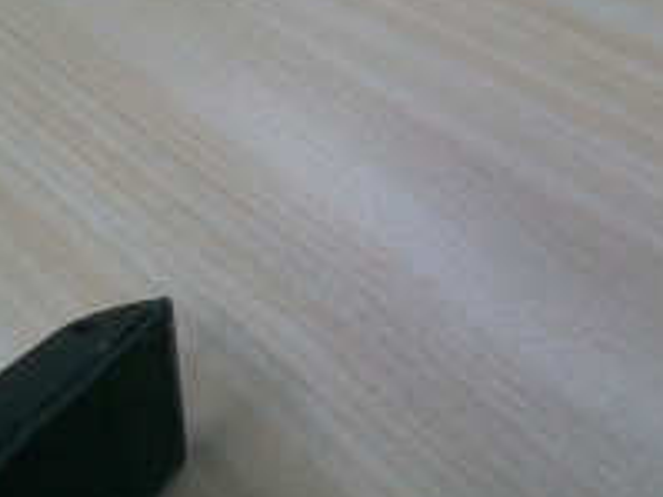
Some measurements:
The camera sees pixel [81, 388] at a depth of 6 cm.
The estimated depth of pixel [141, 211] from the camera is 12 cm.
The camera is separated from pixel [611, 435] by 9 cm.
